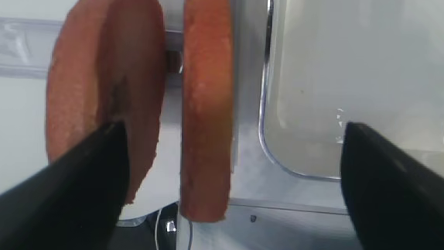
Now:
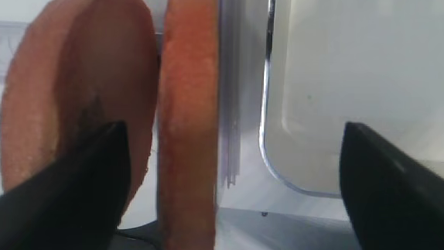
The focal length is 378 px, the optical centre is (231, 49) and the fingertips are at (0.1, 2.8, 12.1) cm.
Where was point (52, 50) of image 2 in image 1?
[94, 30]
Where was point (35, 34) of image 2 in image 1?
[76, 17]
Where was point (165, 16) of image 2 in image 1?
[185, 6]
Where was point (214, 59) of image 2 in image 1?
[230, 39]
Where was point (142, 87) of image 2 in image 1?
[156, 77]
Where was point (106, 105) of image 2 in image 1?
[131, 85]
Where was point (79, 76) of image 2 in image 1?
[112, 56]
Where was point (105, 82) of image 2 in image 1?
[130, 65]
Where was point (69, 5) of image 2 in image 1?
out of view
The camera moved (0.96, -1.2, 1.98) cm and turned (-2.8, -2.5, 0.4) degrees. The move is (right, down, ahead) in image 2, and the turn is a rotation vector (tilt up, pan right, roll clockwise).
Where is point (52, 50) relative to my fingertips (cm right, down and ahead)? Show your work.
Same point in image 1: (94, 30)
Lens distortion: small
Corrected for the turn = (94, 30) rotated by (2.8, 2.5, -0.4) degrees = (112, 13)
Shift in x = 112 - 52 = 60 px
Pixels from centre = 112 - 231 = -119 px
Depth = (focal length * move right - pixels from centre * move ahead) / shift = (378 * 0.96 - (-119) * 1.98) / 60 = (362.88 - (-235.62)) / 60 = 598.5 / 60 = 10.0 cm
Right of the camera = (x - centre x) * depth / focal length = (52 - 231) * 10.0 / 378 = -4.7 cm
Down from the camera = (y - centre y) * depth / focal length = (50 - 49) * 10.0 / 378 = 0.0 cm
Offset = (right, down, depth) - fingertips = (-4.7, 0.0, 10.0) - (0.1, 2.8, 12.1) = (-4.8, -2.8, -2.1) cm
Is that point where the fingertips would close? no
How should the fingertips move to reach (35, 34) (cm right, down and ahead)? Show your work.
Same point in image 1: (76, 17)
Lens distortion: small
Corrected for the turn = (76, 17) rotated by (2.8, 2.5, -0.4) degrees = (94, 0)
Shift in x = 94 - 35 = 59 px
Pixels from centre = 94 - 231 = -137 px
Depth = (focal length * move right - pixels from centre * move ahead) / shift = (378 * 0.96 - (-137) * 1.98) / 59 = (362.88 - (-271.26)) / 59 = 634.14 / 59 = 10.7 cm
Right of the camera = (x - centre x) * depth / focal length = (35 - 231) * 10.7 / 378 = -5.5 cm
Down from the camera = (y - centre y) * depth / focal length = (34 - 49) * 10.7 / 378 = -0.4 cm
Offset = (right, down, depth) - fingertips = (-5.5, -0.4, 10.7) - (0.1, 2.8, 12.1) = (-5.6, -3.2, -1.4) cm
Is that point where the fingertips would close? no
